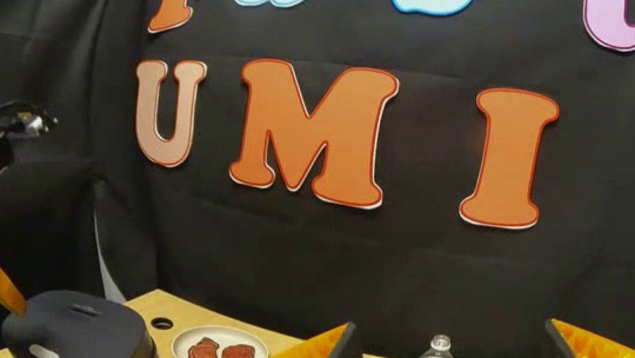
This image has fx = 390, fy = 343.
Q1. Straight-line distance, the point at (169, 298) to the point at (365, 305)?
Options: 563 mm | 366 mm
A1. 563 mm

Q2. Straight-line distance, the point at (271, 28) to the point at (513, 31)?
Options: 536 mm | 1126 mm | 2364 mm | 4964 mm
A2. 536 mm

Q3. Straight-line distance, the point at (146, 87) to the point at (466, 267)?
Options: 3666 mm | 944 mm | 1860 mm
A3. 944 mm

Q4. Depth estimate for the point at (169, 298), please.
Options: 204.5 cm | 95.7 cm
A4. 95.7 cm

